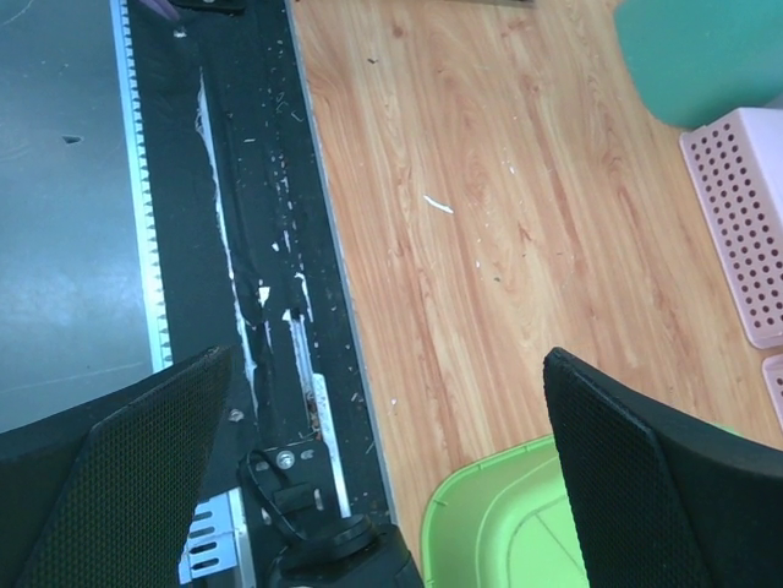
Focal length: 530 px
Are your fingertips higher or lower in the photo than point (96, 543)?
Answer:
higher
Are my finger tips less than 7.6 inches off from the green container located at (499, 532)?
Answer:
no
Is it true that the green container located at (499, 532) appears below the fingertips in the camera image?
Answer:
yes
